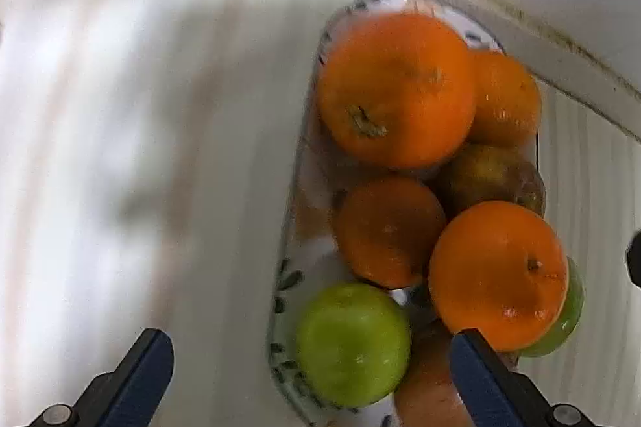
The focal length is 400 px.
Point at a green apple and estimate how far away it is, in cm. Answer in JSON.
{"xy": [351, 343], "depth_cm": 15.6}
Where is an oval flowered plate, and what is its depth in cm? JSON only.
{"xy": [285, 294], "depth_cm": 18.2}
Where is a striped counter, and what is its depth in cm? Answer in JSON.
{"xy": [111, 185], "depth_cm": 18.9}
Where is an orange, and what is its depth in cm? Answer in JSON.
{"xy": [497, 271], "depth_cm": 13.4}
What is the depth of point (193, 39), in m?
0.206
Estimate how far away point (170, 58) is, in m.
0.202
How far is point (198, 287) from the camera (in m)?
0.197
